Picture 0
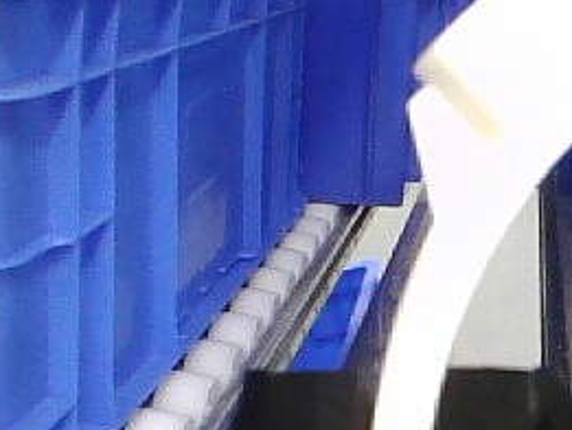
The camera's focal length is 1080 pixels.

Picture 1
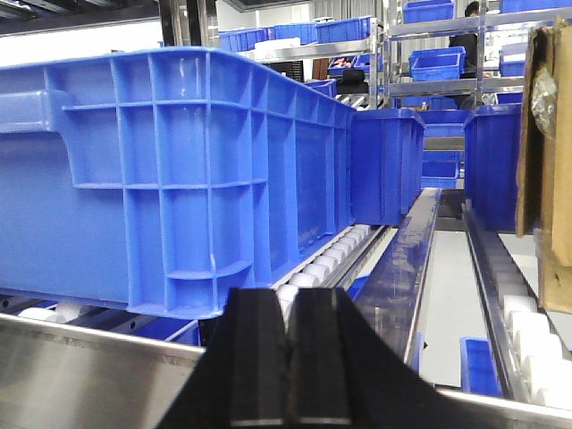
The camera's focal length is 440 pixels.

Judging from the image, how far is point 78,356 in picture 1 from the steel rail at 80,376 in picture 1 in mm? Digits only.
10
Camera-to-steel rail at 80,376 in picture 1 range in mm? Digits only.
226
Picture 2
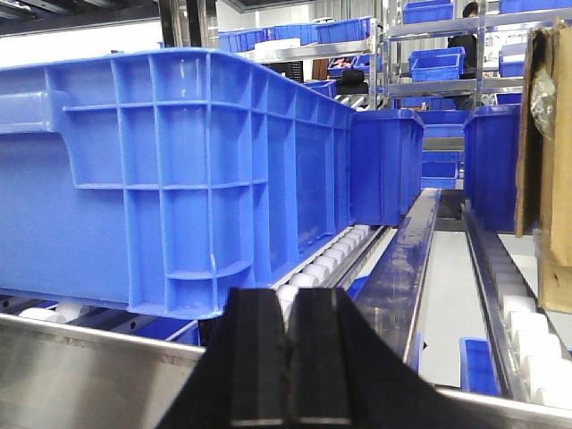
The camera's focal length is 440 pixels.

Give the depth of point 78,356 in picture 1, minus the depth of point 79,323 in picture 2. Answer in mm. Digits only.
-100
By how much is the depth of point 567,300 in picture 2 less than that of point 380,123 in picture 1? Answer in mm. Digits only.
323
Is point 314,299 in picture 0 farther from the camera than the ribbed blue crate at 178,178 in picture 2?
Yep.
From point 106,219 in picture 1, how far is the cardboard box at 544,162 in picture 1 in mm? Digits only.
308
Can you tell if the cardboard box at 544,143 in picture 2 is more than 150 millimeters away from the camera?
Yep.
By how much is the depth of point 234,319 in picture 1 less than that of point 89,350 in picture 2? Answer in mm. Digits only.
131
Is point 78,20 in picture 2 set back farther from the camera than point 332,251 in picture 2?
Yep.
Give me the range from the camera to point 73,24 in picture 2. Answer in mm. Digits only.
1206
